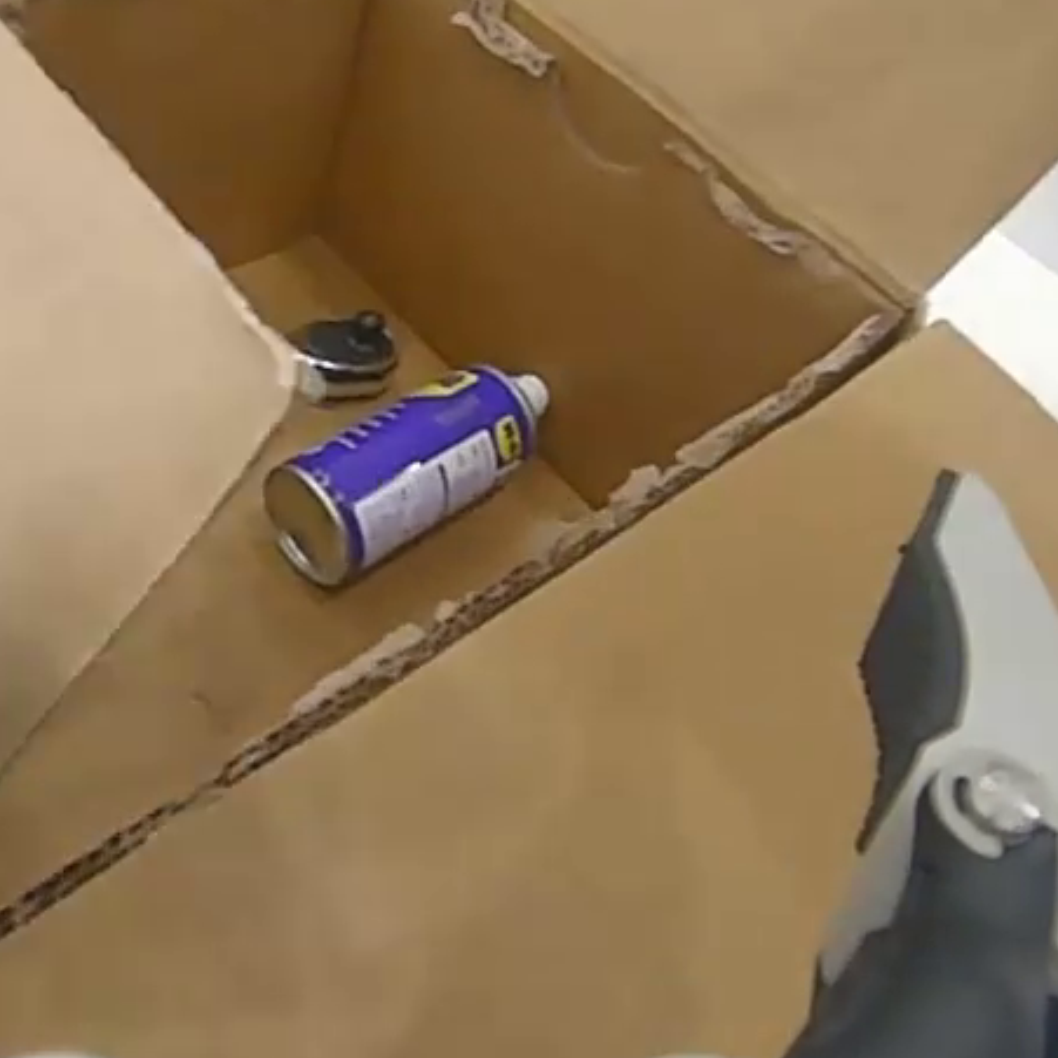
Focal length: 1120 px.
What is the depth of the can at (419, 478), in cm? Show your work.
Real size: about 4.5 cm
Edge pixels: (378, 411), (447, 523)
Apparent size = sqrt((447 - 378)^2 + (523 - 411)^2) = 132 px
Distance = focal length * real size / apparent size = 1120 * 4.5 / 132 = 38.2 cm
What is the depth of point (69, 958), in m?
0.162
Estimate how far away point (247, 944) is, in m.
0.170
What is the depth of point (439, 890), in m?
0.182
